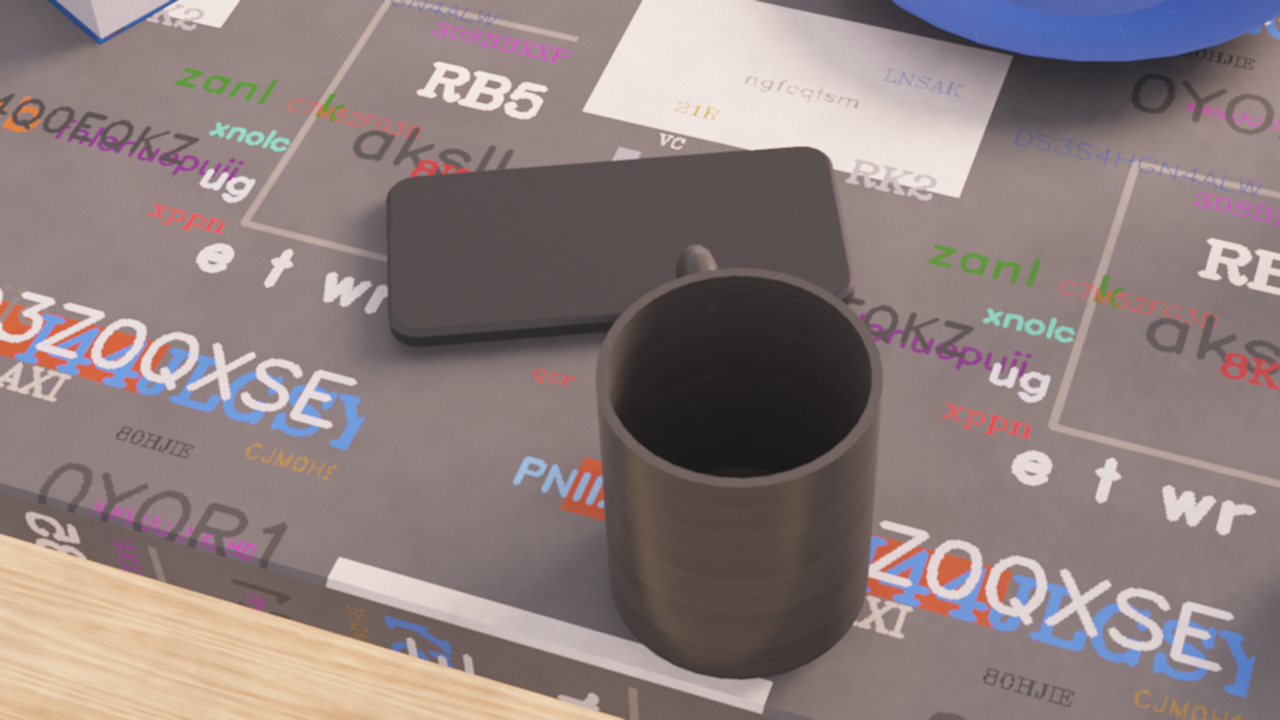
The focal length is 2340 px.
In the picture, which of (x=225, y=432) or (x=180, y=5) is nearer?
(x=225, y=432)

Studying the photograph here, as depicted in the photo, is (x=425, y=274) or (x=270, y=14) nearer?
(x=425, y=274)

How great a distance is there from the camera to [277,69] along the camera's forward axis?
874mm

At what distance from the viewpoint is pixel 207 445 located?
0.757 m

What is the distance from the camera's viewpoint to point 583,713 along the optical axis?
167.0 centimetres

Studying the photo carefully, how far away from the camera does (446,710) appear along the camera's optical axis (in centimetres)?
167.5

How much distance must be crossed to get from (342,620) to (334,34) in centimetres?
25.6

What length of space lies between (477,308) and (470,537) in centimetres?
8.9

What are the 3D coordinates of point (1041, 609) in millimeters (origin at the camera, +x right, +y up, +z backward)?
(121, -75, -705)

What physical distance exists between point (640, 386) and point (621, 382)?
0.015 m

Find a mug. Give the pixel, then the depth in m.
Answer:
(738, 414), 0.719 m

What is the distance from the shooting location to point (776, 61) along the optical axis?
2.848 feet

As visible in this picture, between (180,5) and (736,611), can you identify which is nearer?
(736,611)

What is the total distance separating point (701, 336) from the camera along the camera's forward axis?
0.689 m

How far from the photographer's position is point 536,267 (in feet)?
2.599

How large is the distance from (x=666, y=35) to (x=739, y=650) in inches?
11.31

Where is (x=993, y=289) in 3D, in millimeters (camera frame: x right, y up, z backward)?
(119, 24, -790)

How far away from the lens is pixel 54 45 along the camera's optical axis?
2.907 ft
